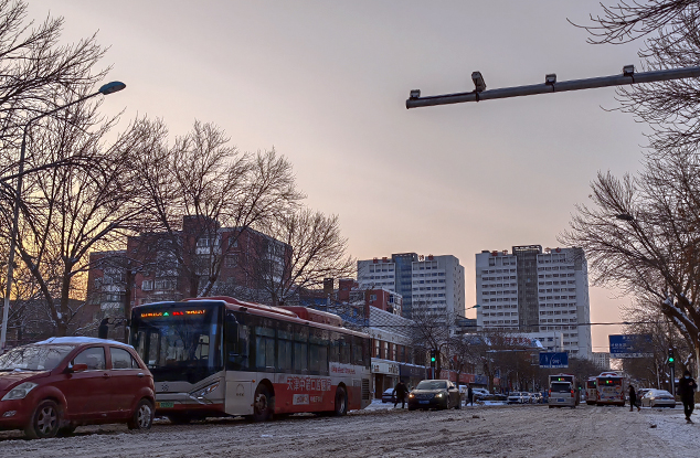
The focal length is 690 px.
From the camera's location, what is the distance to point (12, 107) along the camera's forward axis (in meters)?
19.8

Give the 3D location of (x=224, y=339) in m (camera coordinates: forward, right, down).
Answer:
(17.94, -3.22, 2.85)

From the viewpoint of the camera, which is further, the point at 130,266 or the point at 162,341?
the point at 130,266

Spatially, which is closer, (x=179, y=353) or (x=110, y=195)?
(x=179, y=353)

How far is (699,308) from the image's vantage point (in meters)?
37.1

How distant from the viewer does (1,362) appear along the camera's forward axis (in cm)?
1247

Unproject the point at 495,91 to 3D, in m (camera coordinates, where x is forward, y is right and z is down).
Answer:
(11.71, 2.47, -2.34)

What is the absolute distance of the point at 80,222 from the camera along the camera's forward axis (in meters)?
25.9

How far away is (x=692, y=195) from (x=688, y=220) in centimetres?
294

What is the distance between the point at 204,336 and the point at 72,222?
34.8 ft

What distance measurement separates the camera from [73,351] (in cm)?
1248

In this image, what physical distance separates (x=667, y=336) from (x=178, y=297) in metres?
46.5

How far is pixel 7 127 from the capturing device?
1976cm

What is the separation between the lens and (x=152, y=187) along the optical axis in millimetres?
27171

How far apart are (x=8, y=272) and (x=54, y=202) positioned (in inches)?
407

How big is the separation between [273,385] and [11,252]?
36.6 feet

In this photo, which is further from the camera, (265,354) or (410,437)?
(265,354)

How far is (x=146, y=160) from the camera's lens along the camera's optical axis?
80.4ft

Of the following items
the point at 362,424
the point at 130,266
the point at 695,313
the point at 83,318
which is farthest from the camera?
the point at 83,318

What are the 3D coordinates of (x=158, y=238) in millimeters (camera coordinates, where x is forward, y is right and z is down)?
(27839, -7559, 410)

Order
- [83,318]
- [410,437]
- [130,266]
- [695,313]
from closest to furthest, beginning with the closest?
[410,437], [130,266], [695,313], [83,318]

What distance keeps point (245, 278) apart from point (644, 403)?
3379 cm

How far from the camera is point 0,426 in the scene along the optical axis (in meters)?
11.0
